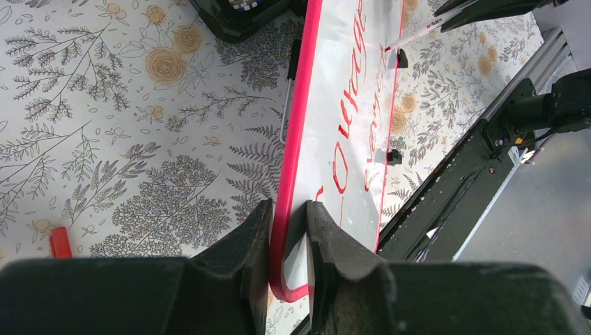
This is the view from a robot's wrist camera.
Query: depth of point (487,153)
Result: 551 millimeters
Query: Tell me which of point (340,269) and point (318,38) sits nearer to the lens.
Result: Point (340,269)
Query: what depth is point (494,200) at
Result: 554 millimeters
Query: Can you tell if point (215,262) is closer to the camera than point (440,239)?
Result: Yes
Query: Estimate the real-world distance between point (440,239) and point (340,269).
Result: 484 millimeters
